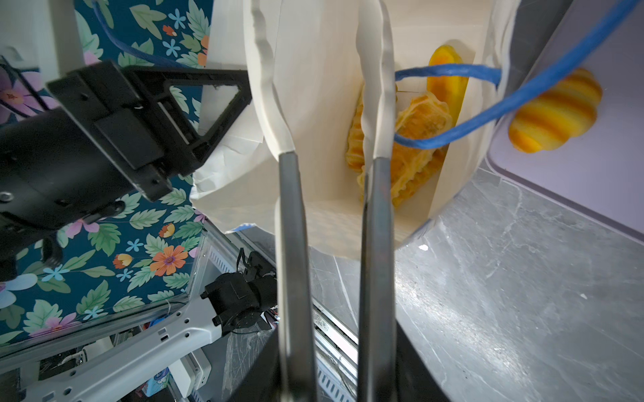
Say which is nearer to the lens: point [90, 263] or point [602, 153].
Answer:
point [602, 153]
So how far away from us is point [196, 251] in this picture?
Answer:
68.1 cm
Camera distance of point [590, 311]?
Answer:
25.6 cm
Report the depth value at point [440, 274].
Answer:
33.8 cm
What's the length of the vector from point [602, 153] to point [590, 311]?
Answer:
16.9 cm
